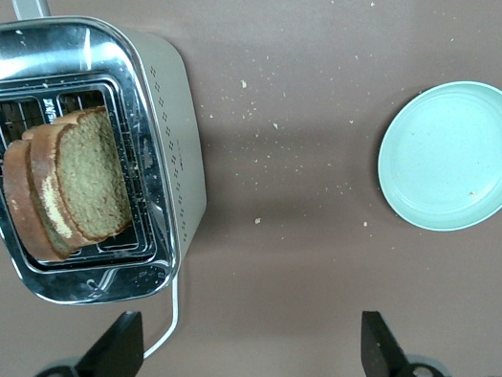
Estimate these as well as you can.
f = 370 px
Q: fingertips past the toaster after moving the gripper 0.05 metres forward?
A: No
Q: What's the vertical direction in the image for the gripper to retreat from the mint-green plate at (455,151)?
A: down
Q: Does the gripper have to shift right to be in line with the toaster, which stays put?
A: No
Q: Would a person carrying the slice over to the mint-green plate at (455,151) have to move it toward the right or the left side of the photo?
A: right
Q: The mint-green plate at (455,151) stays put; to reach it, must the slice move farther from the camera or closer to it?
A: farther
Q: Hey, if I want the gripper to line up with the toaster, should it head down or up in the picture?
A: up
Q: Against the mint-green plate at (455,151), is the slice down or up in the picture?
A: down
